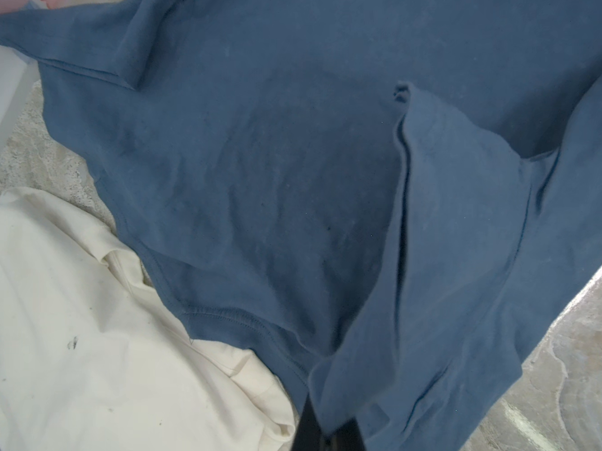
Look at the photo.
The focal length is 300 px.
**Distance of the cream t-shirt at pixel (66, 349) from the lens?
1) 287mm
2) 153mm**
1) 287mm

**Estimate depth: the spot at pixel (108, 167).
1) 519mm
2) 278mm**
2) 278mm

**For this image, is the camera closer to the spot at pixel (21, 57) or not, when compared with the spot at pixel (193, 70)?
1) No
2) Yes**
1) No

**Which one is closer up, the spot at pixel (206, 354) or the spot at pixel (22, 429)?
1) the spot at pixel (206, 354)
2) the spot at pixel (22, 429)**
1) the spot at pixel (206, 354)

**What distance separates the cream t-shirt at pixel (66, 349) from the spot at pixel (151, 28)?
1) 469mm
2) 266mm**
2) 266mm

